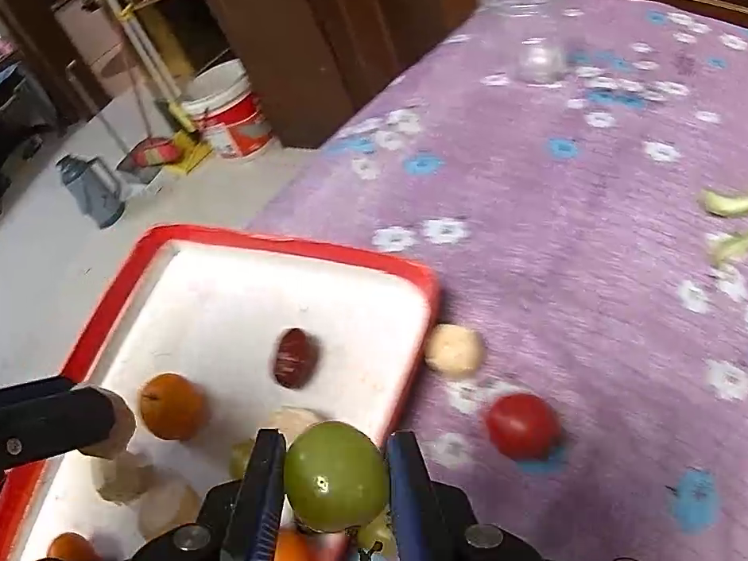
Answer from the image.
Q: A crop window is centered on the red tomato at 521,423. To re-center it on the green round fruit at 336,475, which way should it slide, left or right?
1: left
2: right
A: 1
Q: Suppose a caption reads 'the red tomato at 521,423 appears on the right side of the green round fruit at 336,475'. Is the caption in error?
1: yes
2: no
A: 2
Q: Rebuilding this photo as paper cutout layers, should the green round fruit at 336,475 be placed behind the small beige ball at 452,350?
1: no
2: yes
A: 1
